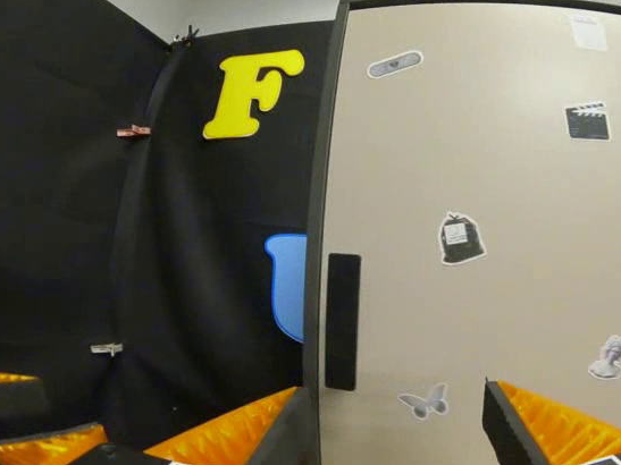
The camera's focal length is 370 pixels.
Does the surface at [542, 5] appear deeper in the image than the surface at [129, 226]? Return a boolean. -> False
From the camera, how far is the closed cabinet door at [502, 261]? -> Roughly 26.9 centimeters.
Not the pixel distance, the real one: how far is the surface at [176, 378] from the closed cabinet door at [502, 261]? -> Roughly 95.5 centimeters.
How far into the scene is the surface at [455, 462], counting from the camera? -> Roughly 25.9 centimeters.
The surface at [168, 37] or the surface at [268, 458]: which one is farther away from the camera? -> The surface at [168, 37].
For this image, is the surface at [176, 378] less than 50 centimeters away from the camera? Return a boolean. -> False
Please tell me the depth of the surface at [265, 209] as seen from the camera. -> Roughly 88.8 centimeters.
